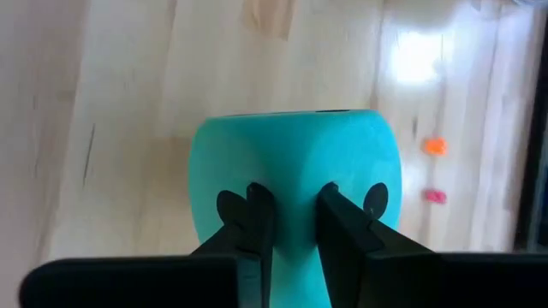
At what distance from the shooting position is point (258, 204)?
8.6cm

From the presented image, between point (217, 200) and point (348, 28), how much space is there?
0.21 metres

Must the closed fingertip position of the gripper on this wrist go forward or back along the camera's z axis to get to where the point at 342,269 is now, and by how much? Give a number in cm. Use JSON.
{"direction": "back", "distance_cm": 3.3}

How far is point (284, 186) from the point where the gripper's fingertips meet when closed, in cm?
1.8

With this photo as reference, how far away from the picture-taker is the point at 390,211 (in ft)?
0.42

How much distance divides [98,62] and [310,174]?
152 millimetres

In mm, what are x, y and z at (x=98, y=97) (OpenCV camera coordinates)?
(-106, -33, 168)

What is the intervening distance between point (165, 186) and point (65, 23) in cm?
11.2

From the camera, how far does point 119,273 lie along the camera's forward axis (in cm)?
3.5

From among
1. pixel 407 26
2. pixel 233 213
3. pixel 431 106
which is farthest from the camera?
pixel 431 106

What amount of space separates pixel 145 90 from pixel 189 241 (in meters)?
0.11

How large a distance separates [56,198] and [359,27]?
271 millimetres

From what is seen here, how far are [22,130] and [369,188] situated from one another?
184mm

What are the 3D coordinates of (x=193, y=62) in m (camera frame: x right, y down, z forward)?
(-0.055, -0.062, 0.193)

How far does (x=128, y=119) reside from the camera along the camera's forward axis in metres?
0.18

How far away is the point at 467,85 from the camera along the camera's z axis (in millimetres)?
349

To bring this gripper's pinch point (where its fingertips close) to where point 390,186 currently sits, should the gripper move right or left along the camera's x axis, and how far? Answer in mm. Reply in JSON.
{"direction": "right", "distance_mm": 44}

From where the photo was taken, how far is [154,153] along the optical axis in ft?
0.61

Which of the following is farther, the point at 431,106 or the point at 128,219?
the point at 431,106

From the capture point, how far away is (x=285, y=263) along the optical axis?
9.4cm

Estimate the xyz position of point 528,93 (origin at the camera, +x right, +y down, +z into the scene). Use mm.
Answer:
(395, -91, 427)

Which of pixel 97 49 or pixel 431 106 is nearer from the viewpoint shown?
pixel 97 49

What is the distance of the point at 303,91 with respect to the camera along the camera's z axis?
0.24 meters

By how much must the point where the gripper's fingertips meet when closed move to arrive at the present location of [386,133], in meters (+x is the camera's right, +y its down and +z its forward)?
(0.039, -0.027, 0.013)

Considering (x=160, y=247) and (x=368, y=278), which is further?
(x=160, y=247)

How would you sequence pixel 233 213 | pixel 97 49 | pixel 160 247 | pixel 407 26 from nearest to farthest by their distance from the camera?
pixel 233 213 → pixel 97 49 → pixel 160 247 → pixel 407 26

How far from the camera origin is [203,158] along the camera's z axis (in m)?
0.13
